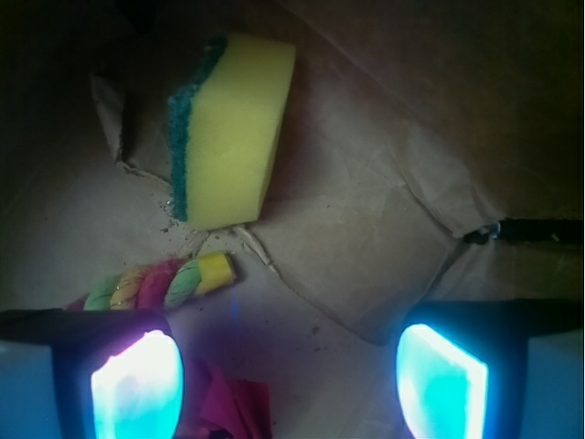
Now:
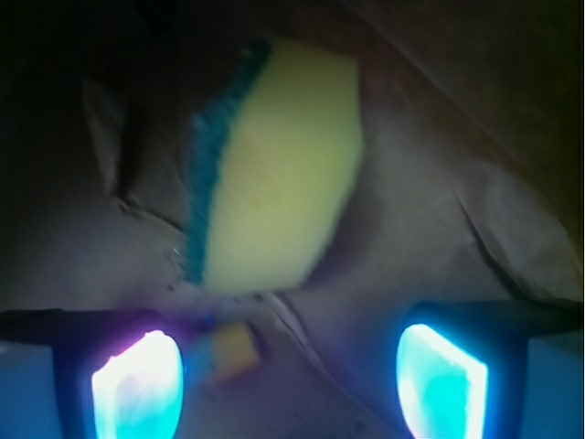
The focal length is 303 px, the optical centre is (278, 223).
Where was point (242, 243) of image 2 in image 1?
[211, 185]
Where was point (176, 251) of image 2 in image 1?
[168, 201]
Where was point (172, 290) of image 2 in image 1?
[166, 231]
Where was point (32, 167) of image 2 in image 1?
[53, 144]
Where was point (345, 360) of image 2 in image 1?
[300, 277]
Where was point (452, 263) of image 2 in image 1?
[384, 203]
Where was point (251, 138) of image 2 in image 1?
[209, 109]
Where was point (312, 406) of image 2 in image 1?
[276, 311]
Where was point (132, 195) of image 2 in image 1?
[132, 160]
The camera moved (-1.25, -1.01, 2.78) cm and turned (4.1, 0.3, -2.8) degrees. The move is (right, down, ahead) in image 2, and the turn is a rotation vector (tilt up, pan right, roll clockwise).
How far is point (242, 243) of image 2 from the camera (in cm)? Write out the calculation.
Match in image 1: (211, 185)
Lens distortion: small
Without the rotation = (211, 185) rotated by (-4.1, -0.3, 2.8) degrees = (211, 204)
Shift in y = 204 - 243 = -39 px
Pixels from centre = 204 - 223 = -19 px
Depth = (focal length * move down - pixels from centre * move ahead) / shift = (303 * (-1.01) - (-19) * 2.78) / (-39) = (-306.03 - (-52.82)) / (-39) = -253.21 / (-39) = 6.5 cm
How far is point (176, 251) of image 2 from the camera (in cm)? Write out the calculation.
Match in image 1: (168, 201)
Lens distortion: small
Without the rotation = (168, 201) rotated by (-4.1, -0.3, 2.8) degrees = (167, 217)
Shift in y = 217 - 251 = -34 px
Pixels from centre = 217 - 223 = -6 px
Depth = (focal length * move down - pixels from centre * move ahead) / shift = (303 * (-1.01) - (-6) * 2.78) / (-34) = (-306.03 - (-16.68)) / (-34) = -289.35 / (-34) = 8.5 cm
